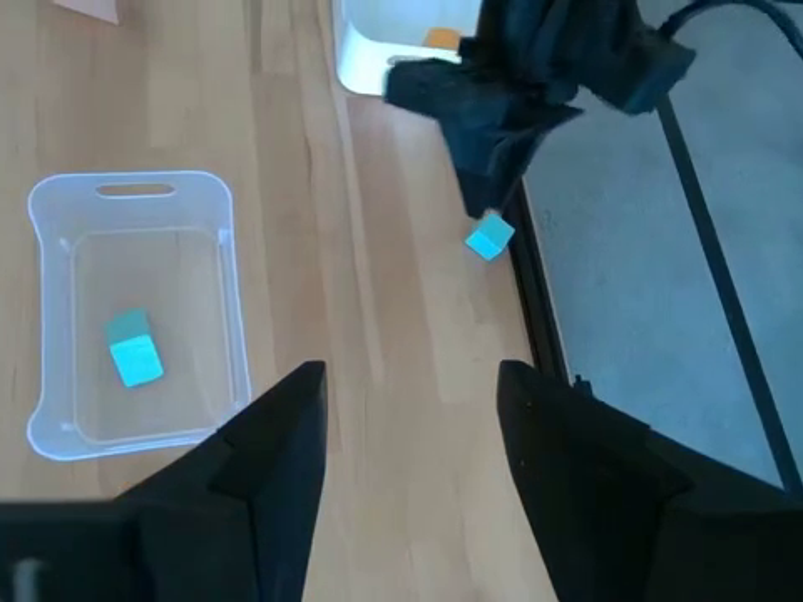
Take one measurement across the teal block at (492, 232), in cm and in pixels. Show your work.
Actual size ~ 4.2 cm
Endpoints: (477, 253), (503, 219)
Apparent size = sqrt((503 - 477)**2 + (253 - 219)**2) = 43 px
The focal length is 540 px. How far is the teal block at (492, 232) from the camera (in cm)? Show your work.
Distance = focal length * actual size / apparent size = 540 * 4.2 / 43 = 52.7 cm
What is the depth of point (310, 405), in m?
0.088
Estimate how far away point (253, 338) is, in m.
0.459
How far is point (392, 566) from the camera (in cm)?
43.7
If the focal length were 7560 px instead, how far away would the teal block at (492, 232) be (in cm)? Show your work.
Distance = focal length * actual size / apparent size = 7560 * 4.2 / 43 = 738.4 cm
